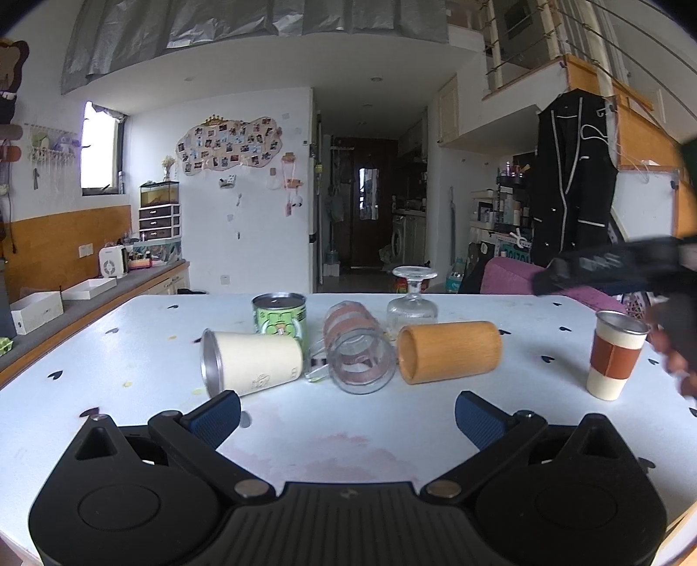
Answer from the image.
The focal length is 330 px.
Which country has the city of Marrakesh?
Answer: Marrakesh is in Morocco.
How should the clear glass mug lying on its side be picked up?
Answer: Gently, since it may break or roll.
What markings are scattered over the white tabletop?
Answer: Small dark marks, some of them heart-shaped, are scattered over it.
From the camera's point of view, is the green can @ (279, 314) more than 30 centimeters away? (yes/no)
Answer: yes
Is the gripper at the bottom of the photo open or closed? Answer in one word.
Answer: Open
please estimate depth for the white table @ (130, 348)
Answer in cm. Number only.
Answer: 43
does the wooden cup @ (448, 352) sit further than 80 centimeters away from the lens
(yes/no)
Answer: no
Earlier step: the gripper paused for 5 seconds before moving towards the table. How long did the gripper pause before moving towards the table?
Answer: 5 seconds
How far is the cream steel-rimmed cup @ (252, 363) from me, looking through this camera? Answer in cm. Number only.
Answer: 31
